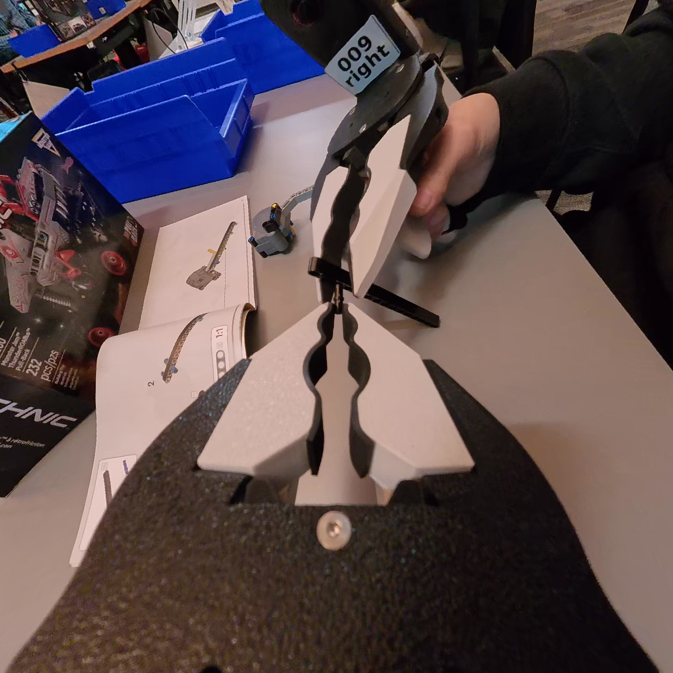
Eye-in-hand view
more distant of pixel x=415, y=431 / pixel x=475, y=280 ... Pixel x=475, y=280
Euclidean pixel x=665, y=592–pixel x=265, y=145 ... 58.1 centimeters
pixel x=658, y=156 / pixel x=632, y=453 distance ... 24.3 centimeters
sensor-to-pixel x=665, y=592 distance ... 12.6 centimeters
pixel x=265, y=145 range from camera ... 44.2 centimeters
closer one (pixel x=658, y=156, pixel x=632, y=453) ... Pixel x=632, y=453
